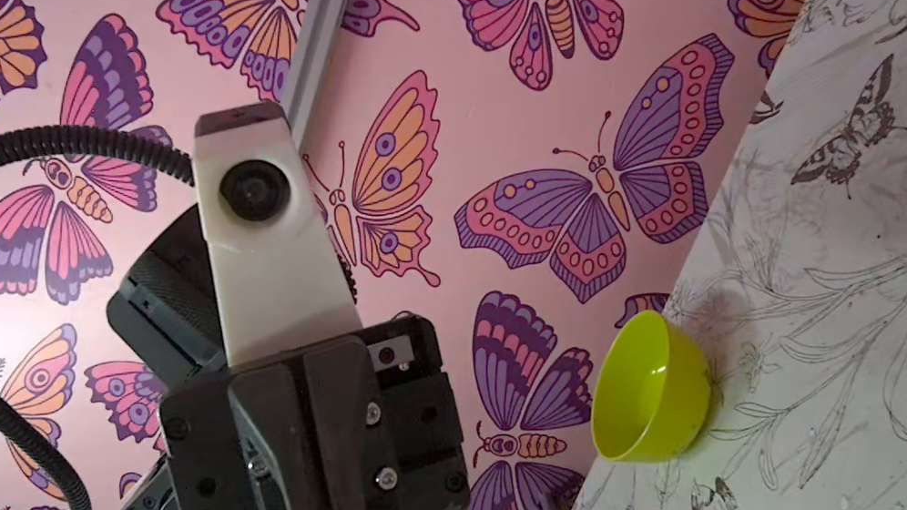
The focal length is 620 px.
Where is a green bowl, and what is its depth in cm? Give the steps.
Pixel: (666, 419)
Edges: (632, 462), (674, 325)
Apparent size = √((674 − 632)² + (462 − 325)²) = 143 px
True size ≈ 9.5 cm
Distance = focal length × true size ÷ apparent size = 620 × 9.5 ÷ 143 = 41.2 cm
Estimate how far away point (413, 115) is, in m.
0.60
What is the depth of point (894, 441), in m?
0.30
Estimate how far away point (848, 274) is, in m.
0.36
